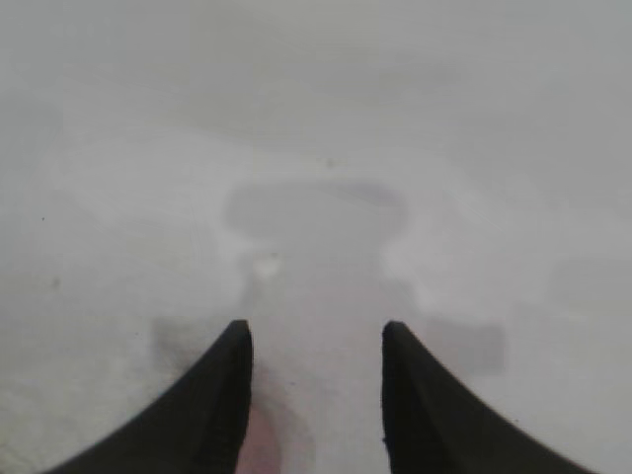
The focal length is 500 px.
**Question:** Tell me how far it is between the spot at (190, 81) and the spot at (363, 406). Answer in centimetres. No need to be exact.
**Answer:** About 16 centimetres.

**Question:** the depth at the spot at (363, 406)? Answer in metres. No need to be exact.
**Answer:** About 0.22 metres.

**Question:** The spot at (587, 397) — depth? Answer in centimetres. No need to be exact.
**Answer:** About 21 centimetres.

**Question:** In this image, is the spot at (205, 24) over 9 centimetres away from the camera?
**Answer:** Yes.

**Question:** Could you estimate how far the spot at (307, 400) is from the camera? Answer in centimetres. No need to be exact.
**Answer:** About 22 centimetres.

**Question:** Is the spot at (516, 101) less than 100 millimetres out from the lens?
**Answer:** No.

